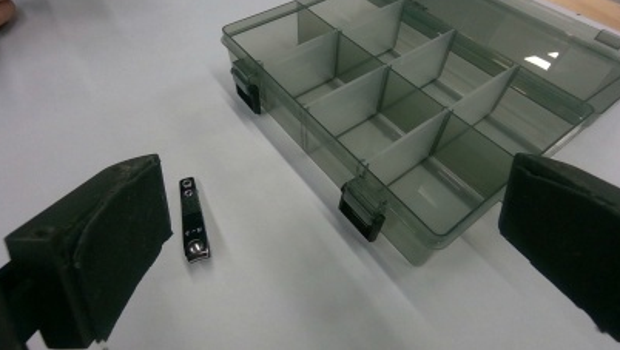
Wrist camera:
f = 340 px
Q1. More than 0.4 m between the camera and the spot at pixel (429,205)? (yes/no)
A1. No.

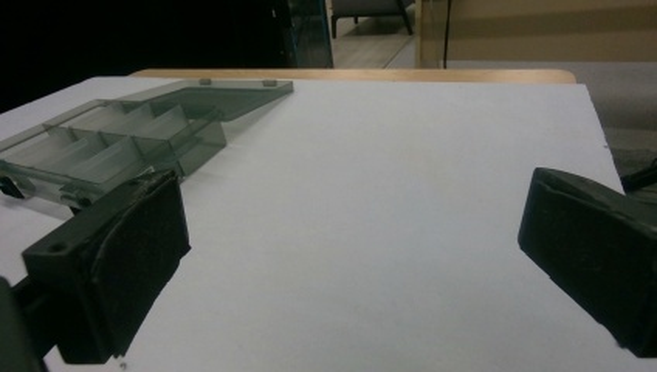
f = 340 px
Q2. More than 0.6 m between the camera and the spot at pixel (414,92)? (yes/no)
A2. No.

